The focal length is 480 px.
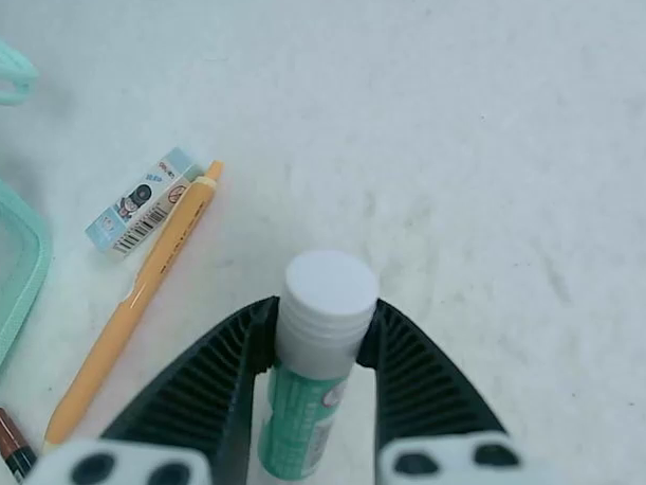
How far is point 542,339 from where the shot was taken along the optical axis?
19.1cm

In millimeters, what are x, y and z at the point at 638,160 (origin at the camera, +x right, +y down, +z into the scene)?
(136, -35, 205)

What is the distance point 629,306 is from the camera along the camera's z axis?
0.19 meters

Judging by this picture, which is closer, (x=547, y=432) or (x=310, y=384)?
(x=310, y=384)

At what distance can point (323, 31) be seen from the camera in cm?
27.1

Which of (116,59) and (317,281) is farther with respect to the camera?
(116,59)

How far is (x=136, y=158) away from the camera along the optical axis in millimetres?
268

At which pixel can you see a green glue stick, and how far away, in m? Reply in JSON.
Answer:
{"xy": [316, 357], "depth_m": 0.120}

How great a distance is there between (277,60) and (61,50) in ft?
0.48

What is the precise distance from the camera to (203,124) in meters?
0.27

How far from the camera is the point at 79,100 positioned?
0.29 metres

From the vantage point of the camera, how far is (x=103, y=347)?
0.22m

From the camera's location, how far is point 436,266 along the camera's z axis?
211 millimetres

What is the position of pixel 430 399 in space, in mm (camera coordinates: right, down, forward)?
(21, 31, 94)

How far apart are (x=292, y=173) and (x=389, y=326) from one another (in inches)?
5.58

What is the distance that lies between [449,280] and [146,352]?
145 mm

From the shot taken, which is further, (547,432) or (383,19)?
(383,19)

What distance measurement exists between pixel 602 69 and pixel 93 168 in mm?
268
